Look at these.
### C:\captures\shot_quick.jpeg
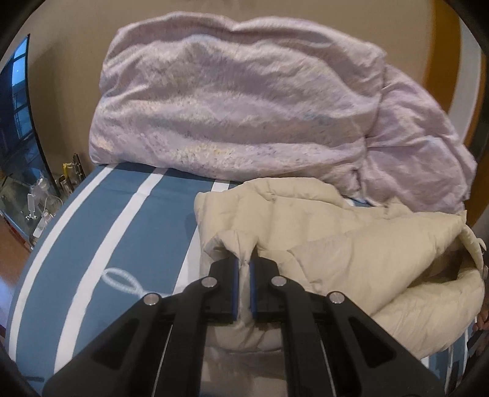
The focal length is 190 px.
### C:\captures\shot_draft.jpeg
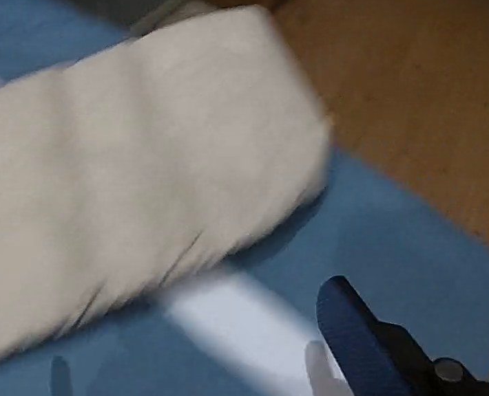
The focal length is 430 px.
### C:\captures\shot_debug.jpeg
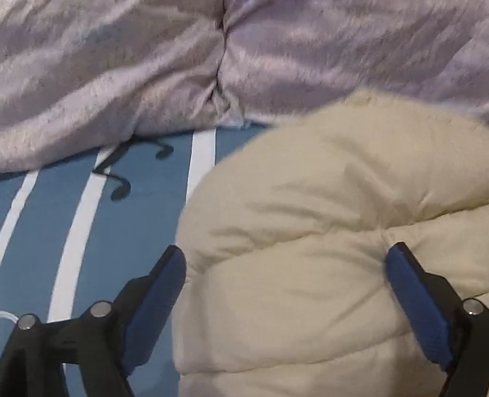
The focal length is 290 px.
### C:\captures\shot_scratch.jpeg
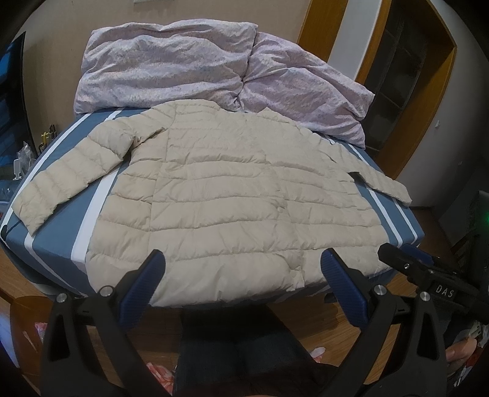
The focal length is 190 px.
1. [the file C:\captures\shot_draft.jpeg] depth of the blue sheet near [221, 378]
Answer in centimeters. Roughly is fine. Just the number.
15
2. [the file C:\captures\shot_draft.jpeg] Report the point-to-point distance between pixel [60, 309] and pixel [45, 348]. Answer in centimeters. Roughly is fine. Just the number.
3
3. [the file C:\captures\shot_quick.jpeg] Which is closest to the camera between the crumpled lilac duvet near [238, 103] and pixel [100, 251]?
pixel [100, 251]
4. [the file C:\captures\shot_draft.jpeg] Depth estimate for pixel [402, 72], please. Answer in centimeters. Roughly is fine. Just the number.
143
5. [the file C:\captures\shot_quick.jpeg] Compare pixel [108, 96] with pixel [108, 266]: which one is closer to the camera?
pixel [108, 266]
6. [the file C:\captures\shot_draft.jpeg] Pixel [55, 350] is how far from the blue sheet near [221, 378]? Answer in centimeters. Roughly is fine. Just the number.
6
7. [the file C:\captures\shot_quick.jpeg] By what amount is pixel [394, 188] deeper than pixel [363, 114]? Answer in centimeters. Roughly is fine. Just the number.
5
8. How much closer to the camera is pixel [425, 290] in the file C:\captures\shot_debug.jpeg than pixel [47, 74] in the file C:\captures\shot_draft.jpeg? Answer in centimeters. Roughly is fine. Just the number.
11
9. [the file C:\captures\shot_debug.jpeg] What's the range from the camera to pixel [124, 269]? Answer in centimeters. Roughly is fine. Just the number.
23
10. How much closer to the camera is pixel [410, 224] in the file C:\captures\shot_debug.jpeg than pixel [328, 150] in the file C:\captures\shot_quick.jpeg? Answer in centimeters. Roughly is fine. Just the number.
21
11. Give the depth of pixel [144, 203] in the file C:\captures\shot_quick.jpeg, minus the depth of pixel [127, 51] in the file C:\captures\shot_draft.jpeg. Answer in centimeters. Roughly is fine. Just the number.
10
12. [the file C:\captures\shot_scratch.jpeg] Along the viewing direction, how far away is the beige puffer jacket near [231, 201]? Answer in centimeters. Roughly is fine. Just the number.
27
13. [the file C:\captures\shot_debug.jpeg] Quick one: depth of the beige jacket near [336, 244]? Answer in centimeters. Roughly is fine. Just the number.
11
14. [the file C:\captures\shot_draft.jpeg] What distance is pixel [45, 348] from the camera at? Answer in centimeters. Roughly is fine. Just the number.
15
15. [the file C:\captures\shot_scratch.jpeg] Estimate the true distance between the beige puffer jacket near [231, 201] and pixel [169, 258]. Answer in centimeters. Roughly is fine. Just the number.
12
